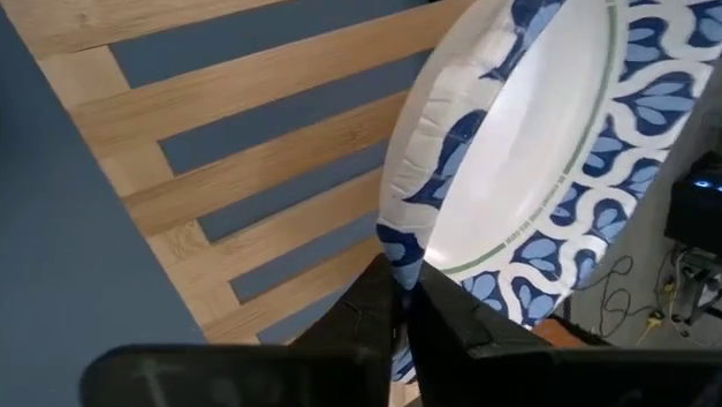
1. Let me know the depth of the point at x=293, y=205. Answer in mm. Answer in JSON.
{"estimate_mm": 136}
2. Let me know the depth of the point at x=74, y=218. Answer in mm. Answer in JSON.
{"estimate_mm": 206}
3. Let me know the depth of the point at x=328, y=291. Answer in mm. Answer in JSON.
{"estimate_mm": 157}
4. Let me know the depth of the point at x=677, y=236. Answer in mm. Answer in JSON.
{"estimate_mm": 2444}
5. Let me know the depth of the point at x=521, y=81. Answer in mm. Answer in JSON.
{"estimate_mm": 145}
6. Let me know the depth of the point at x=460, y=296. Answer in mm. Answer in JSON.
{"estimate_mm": 77}
